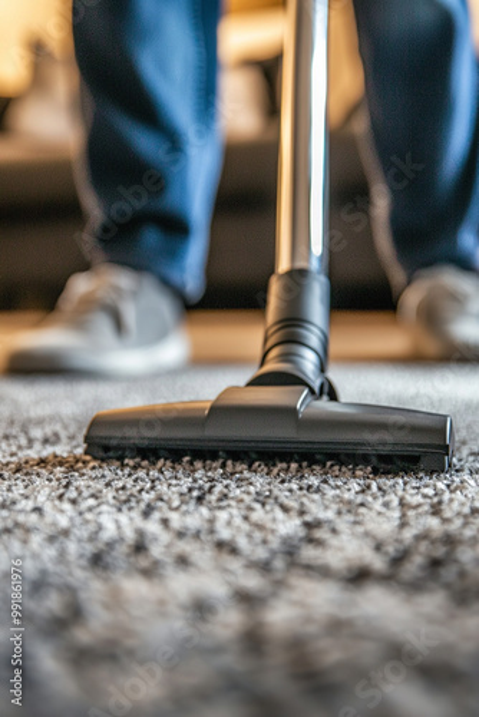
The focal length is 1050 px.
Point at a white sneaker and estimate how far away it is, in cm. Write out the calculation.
Location: (106, 327)
Edges: (10, 346), (182, 313)
Size in pixels = √((182 - 10)² + (346 - 313)²) = 175 px
Physical size ≈ 22.6 cm
Distance from the camera = focal length · physical size / size in pixels = 1050 · 22.6 / 175 = 135.6 cm
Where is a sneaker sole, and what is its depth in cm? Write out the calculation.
Location: (109, 359)
Edges: (6, 366), (190, 354)
Size in pixels = √((190 - 6)² + (366 - 354)²) = 184 px
Physical size ≈ 23.2 cm
Distance from the camera = focal length · physical size / size in pixels = 1050 · 23.2 / 184 = 132.4 cm
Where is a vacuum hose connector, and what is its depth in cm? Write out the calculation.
Location: (296, 331)
Edges: (291, 385), (301, 270)
Size in pixels = √((301 - 291)² + (385 - 270)²) = 115 px
Physical size ≈ 8.9 cm
Distance from the camera = focal length · physical size / size in pixels = 1050 · 8.9 / 115 = 81.3 cm
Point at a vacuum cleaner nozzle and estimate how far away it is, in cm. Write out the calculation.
Location: (278, 429)
Edges: (92, 423), (451, 435)
Size in pixels = √((451 - 92)² + (435 - 423)²) = 359 px
Physical size ≈ 24.3 cm
Distance from the camera = focal length · physical size / size in pixels = 1050 · 24.3 / 359 = 71.1 cm
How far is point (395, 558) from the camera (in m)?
0.579
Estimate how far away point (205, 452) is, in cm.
73.8
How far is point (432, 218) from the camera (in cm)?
140.5
